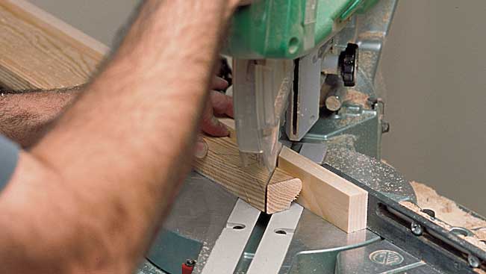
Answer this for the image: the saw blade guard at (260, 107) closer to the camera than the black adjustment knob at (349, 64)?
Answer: Yes.
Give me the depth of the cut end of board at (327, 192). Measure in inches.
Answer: 60.0 in.
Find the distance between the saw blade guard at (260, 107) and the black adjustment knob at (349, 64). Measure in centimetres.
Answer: 36.4 cm.
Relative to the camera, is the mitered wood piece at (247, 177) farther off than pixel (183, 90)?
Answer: Yes.
